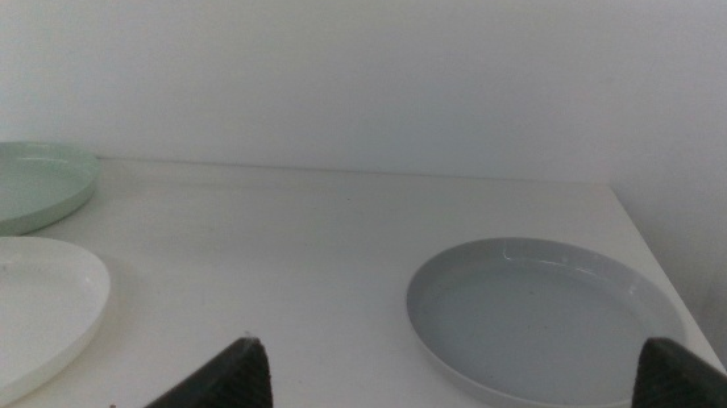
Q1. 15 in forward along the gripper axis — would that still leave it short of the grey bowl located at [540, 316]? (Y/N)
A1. N

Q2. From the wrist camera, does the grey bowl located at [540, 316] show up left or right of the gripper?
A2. right

